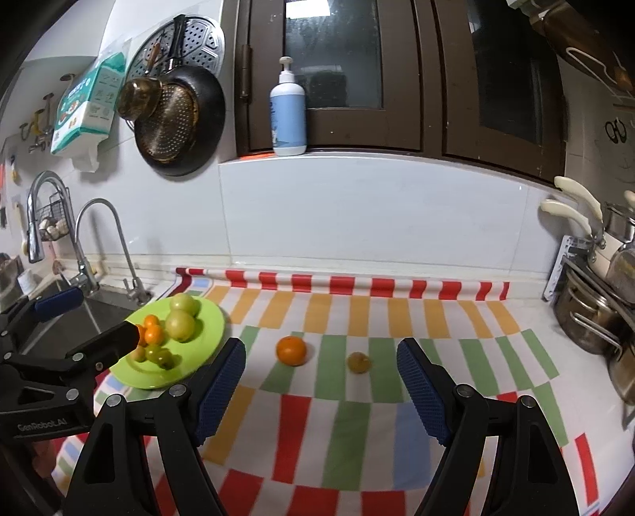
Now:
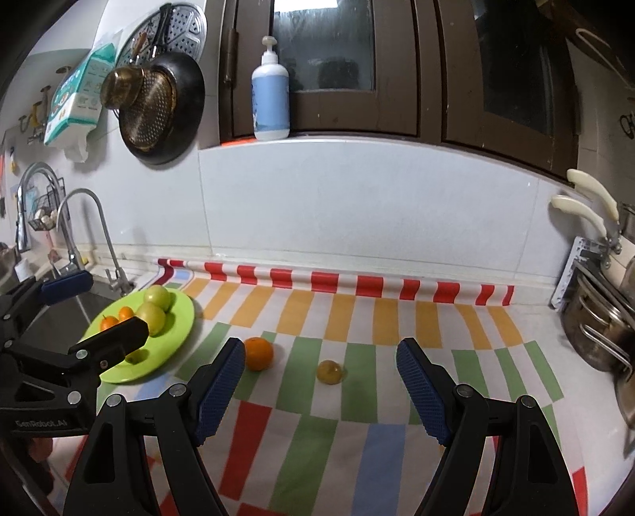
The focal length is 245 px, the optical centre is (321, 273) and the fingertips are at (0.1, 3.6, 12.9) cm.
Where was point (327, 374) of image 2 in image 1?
[358, 364]
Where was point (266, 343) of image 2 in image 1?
[301, 341]
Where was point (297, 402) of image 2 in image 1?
[333, 390]
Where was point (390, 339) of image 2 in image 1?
[405, 332]
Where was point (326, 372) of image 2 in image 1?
[357, 363]
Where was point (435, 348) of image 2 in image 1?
[444, 338]
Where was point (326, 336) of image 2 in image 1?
[349, 332]
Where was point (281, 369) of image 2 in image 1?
[314, 363]
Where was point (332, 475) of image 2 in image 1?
[373, 450]
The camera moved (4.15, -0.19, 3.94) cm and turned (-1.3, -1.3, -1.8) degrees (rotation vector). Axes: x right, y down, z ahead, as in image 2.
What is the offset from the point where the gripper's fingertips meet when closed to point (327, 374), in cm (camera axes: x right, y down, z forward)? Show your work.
Same point in image 1: (358, 364)
Lens distortion: small
Corrected for the turn = (358, 364) rotated by (1.3, 1.3, 1.8) degrees = (361, 359)
Disparity in x = 361 − 327 = 34 px
Pixels from centre = 361 − 321 = 40 px
Depth = (focal length × move right − pixels from centre × move ahead) / disparity = (245 × 4.15 − 40 × 3.94) / 34 = (1016.75 − 157.6) / 34 = 859.15 / 34 = 25.3 cm
Right of the camera ≈ 0.7 cm
Down from the camera ≈ 11.2 cm
Offset = (right, down, depth) − fingertips = (0.7, 11.2, 25.3) − (0.1, 3.6, 12.9) = (0.6, 7.6, 12.4) cm
Would the fingertips close on that exact spot? no
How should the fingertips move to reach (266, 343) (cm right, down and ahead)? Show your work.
Same point in image 1: (301, 341)
Lens distortion: small
Corrected for the turn = (301, 341) rotated by (1.3, 1.3, 1.8) degrees = (305, 334)
Disparity in x = 305 − 266 = 39 px
Pixels from centre = 305 − 321 = -16 px
Depth = (focal length × move right − pixels from centre × move ahead) / disparity = (245 × 4.15 − (-16) × 3.94) / 39 = (1016.75 − (-63.04)) / 39 = 1079.79 / 39 = 27.7 cm
Right of the camera ≈ -6.4 cm
Down from the camera ≈ 8.3 cm
Offset = (right, down, depth) − fingertips = (-6.4, 8.3, 27.7) − (0.1, 3.6, 12.9) = (-6.5, 4.7, 14.8) cm
Would the fingertips close on that exact spot? no
